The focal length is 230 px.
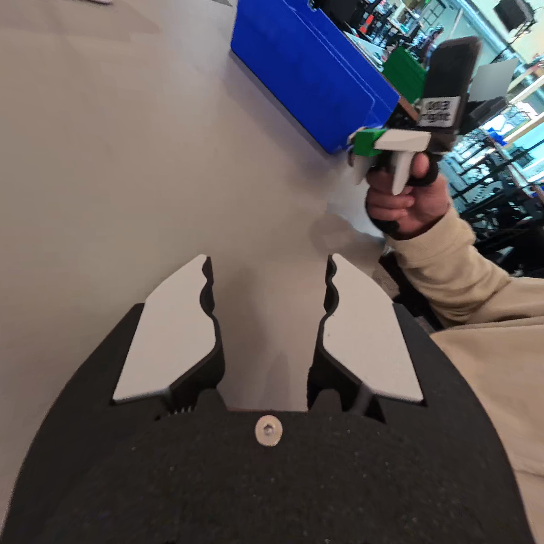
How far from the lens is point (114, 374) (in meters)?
0.064

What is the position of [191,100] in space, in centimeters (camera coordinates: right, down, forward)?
(-10.1, -21.6, 28.7)

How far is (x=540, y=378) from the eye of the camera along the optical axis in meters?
0.240

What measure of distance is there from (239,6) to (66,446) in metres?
0.554

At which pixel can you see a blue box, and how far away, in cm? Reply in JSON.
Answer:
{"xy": [309, 73], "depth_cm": 35.8}

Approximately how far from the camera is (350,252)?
31.1cm

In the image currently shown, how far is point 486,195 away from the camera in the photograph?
11.594 feet

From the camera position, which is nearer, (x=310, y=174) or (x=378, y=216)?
(x=378, y=216)

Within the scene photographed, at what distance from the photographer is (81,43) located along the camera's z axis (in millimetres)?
236

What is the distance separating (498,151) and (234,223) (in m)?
5.175

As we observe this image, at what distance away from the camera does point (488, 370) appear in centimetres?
27.5

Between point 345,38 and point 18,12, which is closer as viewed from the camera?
point 18,12

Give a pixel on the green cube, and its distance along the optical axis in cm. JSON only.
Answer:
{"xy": [366, 145], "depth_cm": 21.3}

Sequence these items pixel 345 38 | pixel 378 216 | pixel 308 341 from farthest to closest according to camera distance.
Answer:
pixel 345 38, pixel 378 216, pixel 308 341

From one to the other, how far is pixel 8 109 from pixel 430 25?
6.986 m

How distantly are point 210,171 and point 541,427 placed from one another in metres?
0.410

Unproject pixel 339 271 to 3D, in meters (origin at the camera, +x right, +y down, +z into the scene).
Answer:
(0.032, 0.000, 0.108)

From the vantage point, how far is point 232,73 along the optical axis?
374mm

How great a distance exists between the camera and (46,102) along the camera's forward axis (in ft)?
0.615
